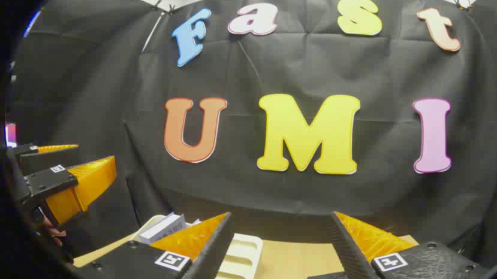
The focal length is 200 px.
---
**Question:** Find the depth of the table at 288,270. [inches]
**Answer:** About 19.4 inches.

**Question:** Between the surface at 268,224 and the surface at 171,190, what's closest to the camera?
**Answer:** Pretty sure it's the surface at 268,224.

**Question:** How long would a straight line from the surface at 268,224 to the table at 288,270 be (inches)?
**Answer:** ~9.4 inches

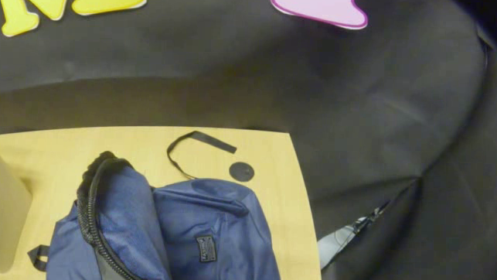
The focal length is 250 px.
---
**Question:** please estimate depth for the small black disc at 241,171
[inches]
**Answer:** Close to 21.8 inches.

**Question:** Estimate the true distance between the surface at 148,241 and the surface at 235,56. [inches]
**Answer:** Straight line: 16.5 inches.

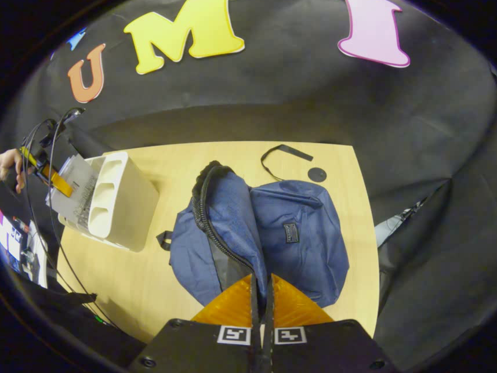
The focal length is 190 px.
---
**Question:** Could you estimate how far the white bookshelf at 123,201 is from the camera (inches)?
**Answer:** The camera is 15.0 inches from the white bookshelf at 123,201.

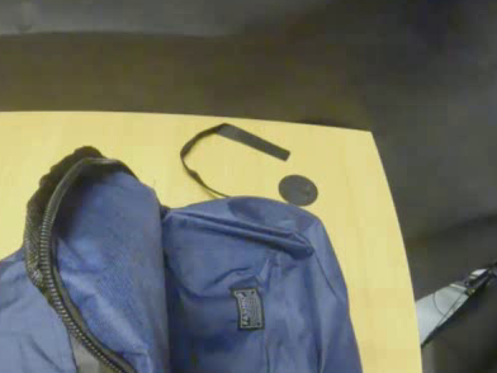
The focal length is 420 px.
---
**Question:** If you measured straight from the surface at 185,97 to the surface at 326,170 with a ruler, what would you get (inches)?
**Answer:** About 9.7 inches.

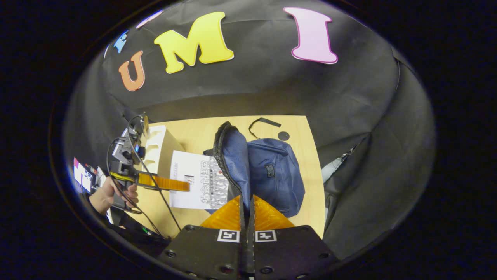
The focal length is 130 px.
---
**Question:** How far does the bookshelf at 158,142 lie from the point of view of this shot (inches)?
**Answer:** Close to 15.6 inches.

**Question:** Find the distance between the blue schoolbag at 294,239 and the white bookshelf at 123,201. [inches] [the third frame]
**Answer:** 16.2 inches or so.

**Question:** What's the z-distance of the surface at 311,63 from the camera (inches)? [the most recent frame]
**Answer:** Roughly 12.3 inches from the viewpoint.

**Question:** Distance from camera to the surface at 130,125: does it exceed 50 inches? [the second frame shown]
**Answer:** no

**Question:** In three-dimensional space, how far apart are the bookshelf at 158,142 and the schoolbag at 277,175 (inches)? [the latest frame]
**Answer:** 18.5 inches

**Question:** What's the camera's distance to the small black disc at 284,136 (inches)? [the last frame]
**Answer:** It's 22.5 inches away.

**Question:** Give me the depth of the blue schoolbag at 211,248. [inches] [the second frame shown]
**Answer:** It's about 13.9 inches away.

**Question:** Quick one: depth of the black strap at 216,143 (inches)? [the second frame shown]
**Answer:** The camera is 23.9 inches from the black strap at 216,143.

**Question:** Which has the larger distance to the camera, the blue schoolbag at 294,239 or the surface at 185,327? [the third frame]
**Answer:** That would be the blue schoolbag at 294,239.

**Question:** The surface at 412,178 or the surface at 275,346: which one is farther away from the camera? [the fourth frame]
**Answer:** The surface at 412,178 is deeper.

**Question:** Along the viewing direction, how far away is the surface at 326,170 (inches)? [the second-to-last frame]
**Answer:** 24.1 inches from the camera.

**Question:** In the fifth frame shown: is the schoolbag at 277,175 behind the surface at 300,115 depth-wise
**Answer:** no

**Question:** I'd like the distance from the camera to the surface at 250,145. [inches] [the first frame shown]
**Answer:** Its depth is about 28.6 inches.

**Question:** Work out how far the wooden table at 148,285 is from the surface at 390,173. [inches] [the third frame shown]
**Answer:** Approximately 34.1 inches.

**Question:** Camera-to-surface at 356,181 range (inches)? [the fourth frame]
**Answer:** Somewhere near 23.9 inches.

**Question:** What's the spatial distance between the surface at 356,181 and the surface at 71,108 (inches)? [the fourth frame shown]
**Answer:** I get 18.7 inches.

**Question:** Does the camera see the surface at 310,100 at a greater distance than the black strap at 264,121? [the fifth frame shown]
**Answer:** no

